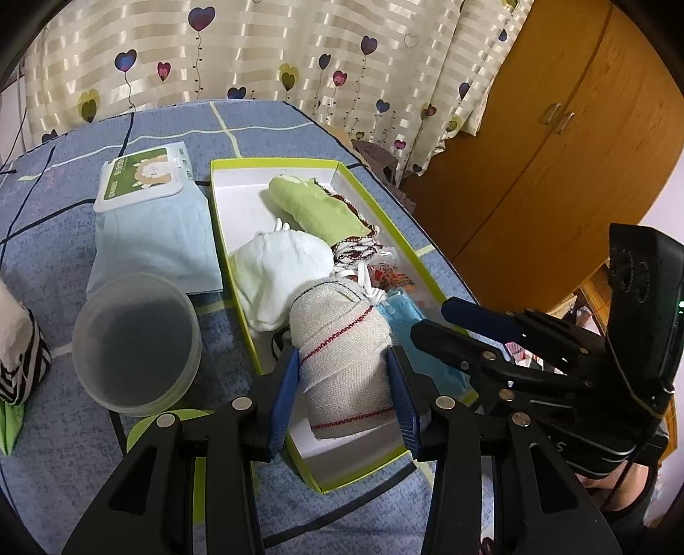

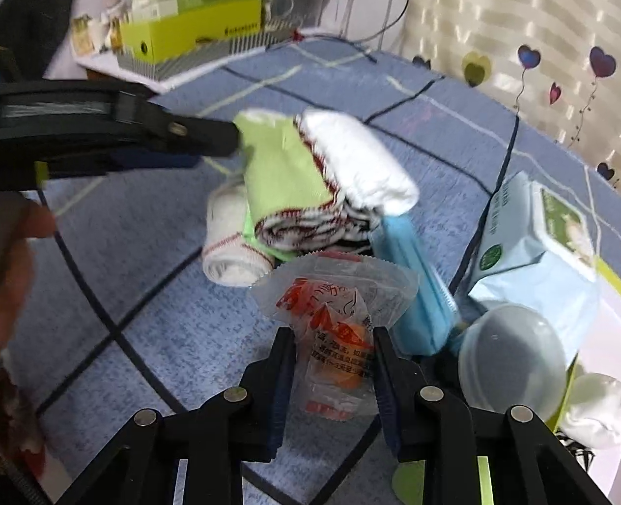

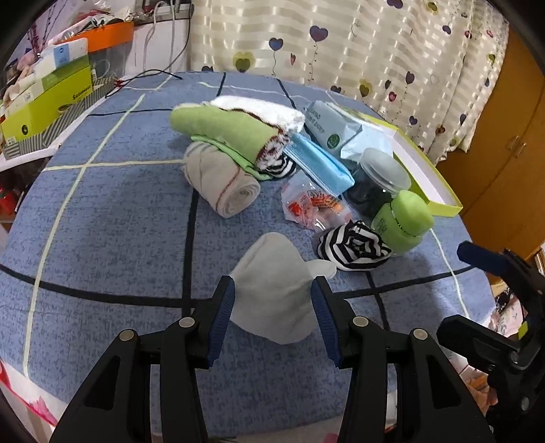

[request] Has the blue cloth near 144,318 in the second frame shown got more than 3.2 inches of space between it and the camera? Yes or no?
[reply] Yes
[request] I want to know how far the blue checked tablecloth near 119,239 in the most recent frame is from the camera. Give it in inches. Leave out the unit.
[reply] 5.8
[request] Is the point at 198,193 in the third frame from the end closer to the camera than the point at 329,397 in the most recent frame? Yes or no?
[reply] No
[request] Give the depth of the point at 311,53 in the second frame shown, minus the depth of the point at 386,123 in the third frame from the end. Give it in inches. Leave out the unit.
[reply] -12.2
